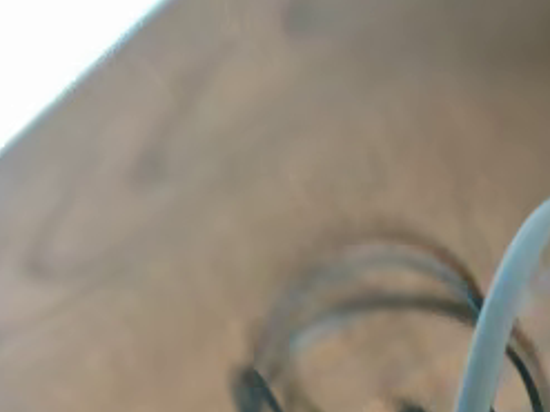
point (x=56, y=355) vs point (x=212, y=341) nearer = point (x=212, y=341)
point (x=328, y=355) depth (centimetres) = 38.7
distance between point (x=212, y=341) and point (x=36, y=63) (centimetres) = 22.8
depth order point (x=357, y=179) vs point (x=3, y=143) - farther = point (x=3, y=143)
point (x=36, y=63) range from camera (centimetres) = 52.0
